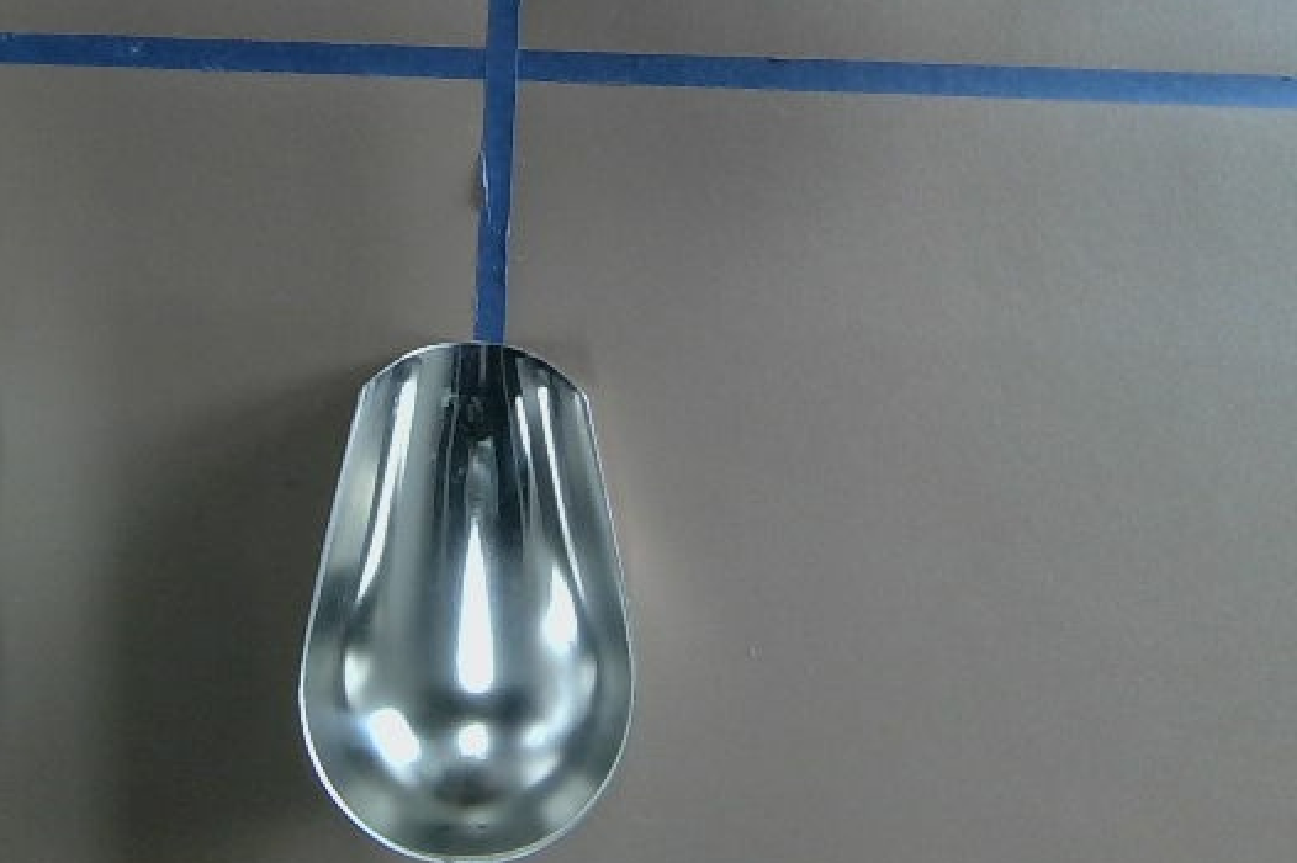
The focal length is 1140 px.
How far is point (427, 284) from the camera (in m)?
0.369
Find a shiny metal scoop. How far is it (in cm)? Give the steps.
Pixel: (467, 669)
Opposite edges: (318, 582), (627, 636)
Size in the image = sqrt((627 - 318)^2 + (636 - 582)^2) = 314 px
True size: about 9.5 cm
Distance from the camera = focal length * true size / size in the image = 1140 * 9.5 / 314 = 34.5 cm
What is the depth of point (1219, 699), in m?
0.365
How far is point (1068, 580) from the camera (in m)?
0.366
